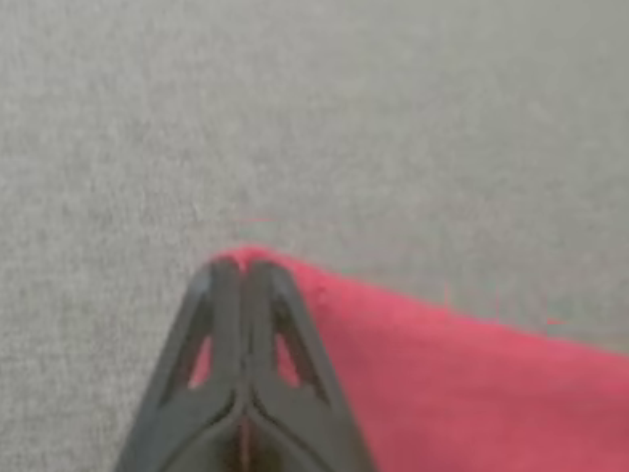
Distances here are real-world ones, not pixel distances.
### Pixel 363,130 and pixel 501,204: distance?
About 4.5 centimeters.

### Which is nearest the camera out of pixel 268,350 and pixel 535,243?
Pixel 268,350 is closer to the camera.

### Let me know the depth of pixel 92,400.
15.4 centimeters.

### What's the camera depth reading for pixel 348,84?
Looks like 24.9 centimeters.

